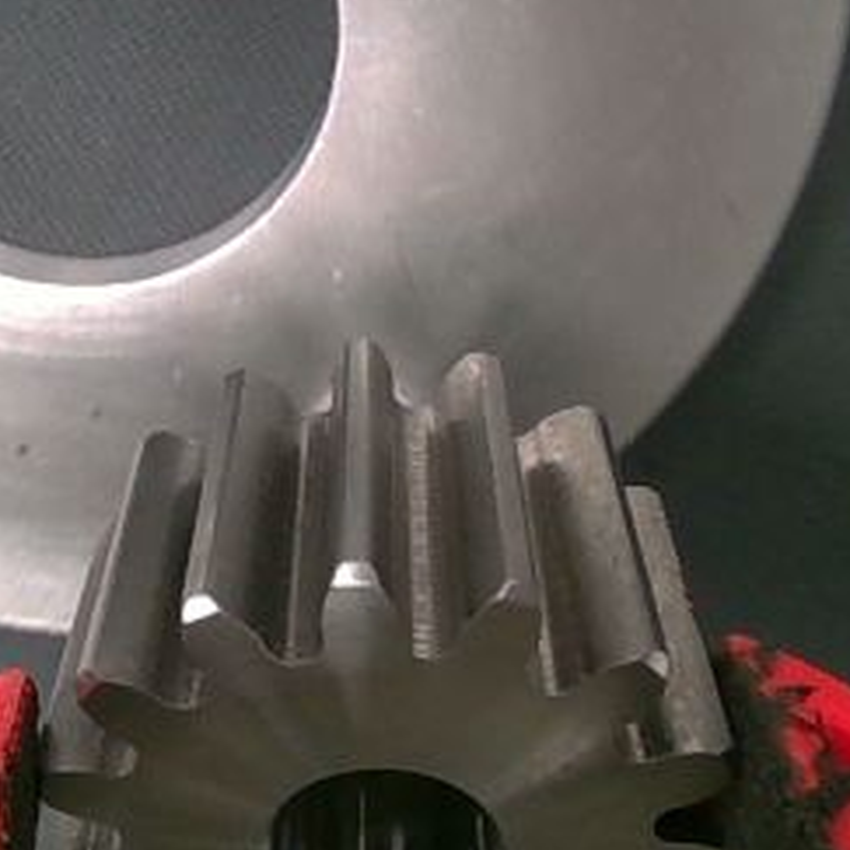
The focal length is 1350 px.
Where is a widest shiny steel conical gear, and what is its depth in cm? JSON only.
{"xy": [390, 701], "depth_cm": 8.3}
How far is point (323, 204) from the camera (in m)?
0.126
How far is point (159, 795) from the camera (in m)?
0.088
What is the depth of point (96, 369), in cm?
13.5
